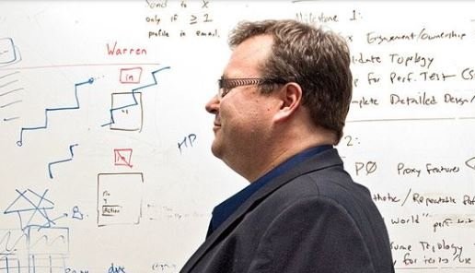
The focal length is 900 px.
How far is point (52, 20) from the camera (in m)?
1.865
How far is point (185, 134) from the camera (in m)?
1.844
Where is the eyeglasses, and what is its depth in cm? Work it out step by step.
Pixel: (243, 81)
Opposite edges: (218, 86), (283, 78)
Apparent span = √((283 - 218)² + (86 - 78)²) = 65 px
Real span ≈ 10.3 cm
Depth = focal length × real span / apparent span = 900 × 10.3 / 65 = 142.6 cm
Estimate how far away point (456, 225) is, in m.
1.794
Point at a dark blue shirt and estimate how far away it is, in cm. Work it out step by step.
Pixel: (256, 185)
Opposite edges: (206, 234), (330, 145)
Apparent span = √((330 - 206)² + (234 - 145)²) = 153 px
Real span ≈ 23.3 cm
Depth = focal length × real span / apparent span = 900 × 23.3 / 153 = 137.1 cm
